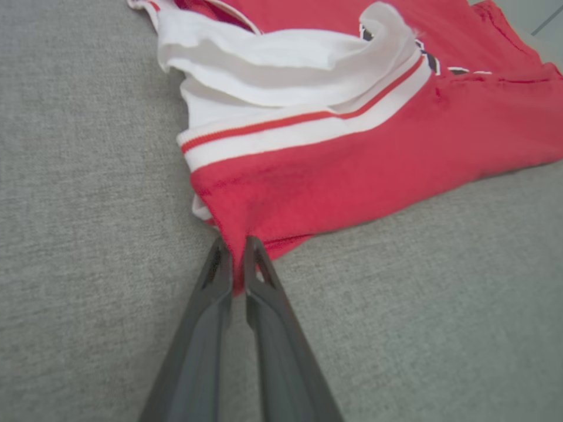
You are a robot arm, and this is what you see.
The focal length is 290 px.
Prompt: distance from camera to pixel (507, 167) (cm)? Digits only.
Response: 20.6

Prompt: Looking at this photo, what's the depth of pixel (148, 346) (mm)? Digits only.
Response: 81

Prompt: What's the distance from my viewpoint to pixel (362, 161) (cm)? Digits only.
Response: 14.4

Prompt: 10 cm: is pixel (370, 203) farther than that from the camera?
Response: yes

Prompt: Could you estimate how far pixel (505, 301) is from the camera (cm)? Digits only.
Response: 16.0

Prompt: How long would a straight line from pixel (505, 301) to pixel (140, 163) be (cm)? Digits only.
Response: 19.3

